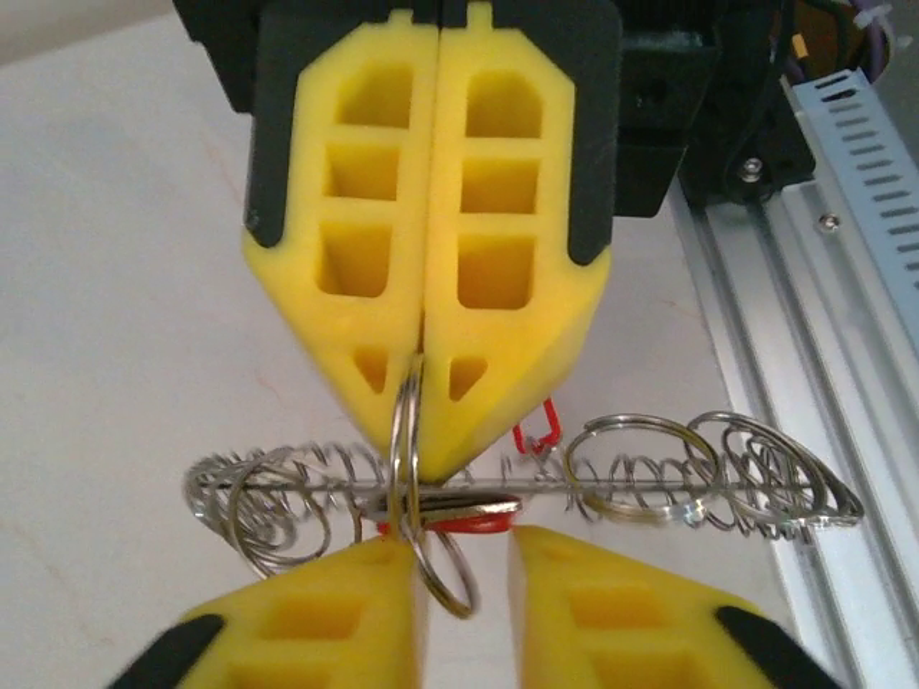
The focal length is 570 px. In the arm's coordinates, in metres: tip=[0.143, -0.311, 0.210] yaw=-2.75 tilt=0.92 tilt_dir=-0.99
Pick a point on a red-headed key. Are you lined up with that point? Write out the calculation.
Red-headed key: at (453, 514)
Going straight down, the gripper lands at: (571, 591)
Gap right in the picture ≈ 0.000 m
Gap up in the picture ≈ 0.004 m
Picture right, in the arm's axes = (cos(yaw), sin(yaw)) = (cos(-2.75), sin(-2.75)) = (-0.924, -0.382)
Picture up, in the arm's axes = (-sin(yaw), cos(yaw)) = (0.382, -0.924)
Move = gap right · picture right + gap up · picture up = 0.000 · (-0.924, -0.382) + 0.004 · (0.382, -0.924) = (0.002, -0.004) m
Goal = tip + move = (0.143, -0.311) + (0.002, -0.004) = (0.145, -0.315) m
Length of the move = √(0.002² + (-0.004)²) = 0.004 m
Lined up (within 0.02 m)? 0.004 < 0.02, so yes
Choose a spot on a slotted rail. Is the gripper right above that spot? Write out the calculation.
Slotted rail: at (879, 190)
Going straight down, the gripper lands at: (571, 591)
Gap right in the picture ≈ 0.186 m
Gap up in the picture ≈ 0.196 m
Picture right, in the arm's axes = (cos(yaw), sin(yaw)) = (cos(-2.75), sin(-2.75)) = (-0.924, -0.382)
Picture up, in the arm's axes = (-sin(yaw), cos(yaw)) = (0.382, -0.924)
Move = gap right · picture right + gap up · picture up = 0.186 · (-0.924, -0.382) + 0.196 · (0.382, -0.924) = (-0.097, -0.252) m
Goal = tip + move = (0.143, -0.311) + (-0.097, -0.252) = (0.046, -0.563) m
Length of the move = √((-0.097)² + (-0.252)²) = 0.270 m
Lined up (within 0.02 m)? 0.270 ≥ 0.02, so no
